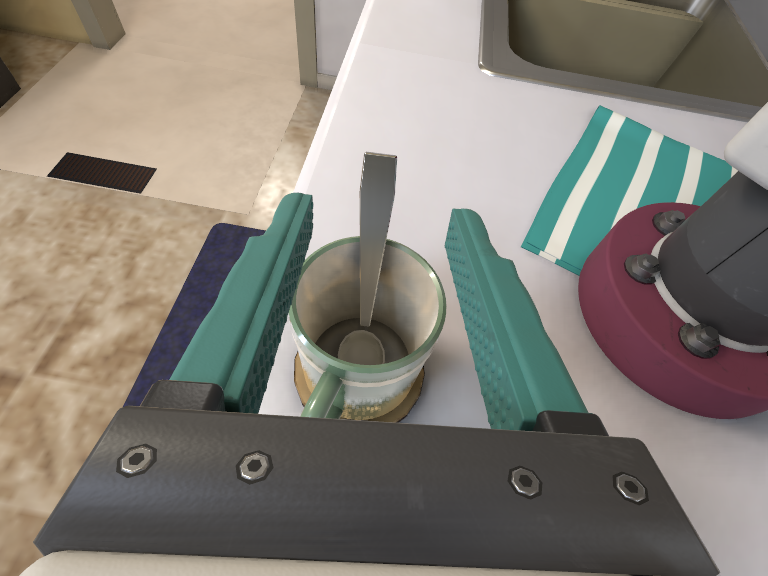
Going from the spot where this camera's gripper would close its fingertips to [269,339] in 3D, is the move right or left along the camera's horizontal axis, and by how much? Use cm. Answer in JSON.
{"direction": "left", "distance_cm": 2.6}

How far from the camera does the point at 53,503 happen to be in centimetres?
100.1

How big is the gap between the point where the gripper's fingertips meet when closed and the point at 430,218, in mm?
220

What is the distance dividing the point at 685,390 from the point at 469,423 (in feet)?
0.49

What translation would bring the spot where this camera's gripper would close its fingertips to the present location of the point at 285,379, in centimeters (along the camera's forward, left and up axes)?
(12.1, 6.6, -8.9)

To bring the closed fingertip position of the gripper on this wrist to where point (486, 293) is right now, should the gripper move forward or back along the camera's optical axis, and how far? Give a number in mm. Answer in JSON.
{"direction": "back", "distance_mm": 51}

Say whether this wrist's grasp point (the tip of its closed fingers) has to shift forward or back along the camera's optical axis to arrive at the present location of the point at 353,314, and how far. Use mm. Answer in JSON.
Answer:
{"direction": "forward", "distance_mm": 131}

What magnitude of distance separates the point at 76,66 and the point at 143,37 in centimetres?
35.1

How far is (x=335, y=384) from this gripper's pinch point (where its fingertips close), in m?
0.08

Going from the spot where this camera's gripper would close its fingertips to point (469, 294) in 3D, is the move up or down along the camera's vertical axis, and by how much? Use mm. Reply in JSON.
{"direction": "down", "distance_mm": 29}

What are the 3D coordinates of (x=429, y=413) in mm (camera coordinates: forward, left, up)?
(284, -31, -85)

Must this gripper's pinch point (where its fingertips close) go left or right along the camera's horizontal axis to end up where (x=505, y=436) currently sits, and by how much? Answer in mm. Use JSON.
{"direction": "right", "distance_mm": 20}

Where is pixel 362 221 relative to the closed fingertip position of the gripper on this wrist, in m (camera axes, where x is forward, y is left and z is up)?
(0.054, 0.010, 0.008)

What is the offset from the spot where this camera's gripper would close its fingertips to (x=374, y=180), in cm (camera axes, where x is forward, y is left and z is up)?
(4.1, 0.4, 2.7)

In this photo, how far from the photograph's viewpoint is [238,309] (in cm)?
9.8

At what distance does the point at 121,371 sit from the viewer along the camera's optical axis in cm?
118.2

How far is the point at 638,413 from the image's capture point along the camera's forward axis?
0.30 m

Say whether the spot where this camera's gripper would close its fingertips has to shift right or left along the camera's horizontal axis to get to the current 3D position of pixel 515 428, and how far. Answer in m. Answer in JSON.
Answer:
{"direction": "right", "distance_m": 0.028}

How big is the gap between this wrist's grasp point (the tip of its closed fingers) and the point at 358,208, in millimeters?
216

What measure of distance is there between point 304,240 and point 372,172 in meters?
0.07
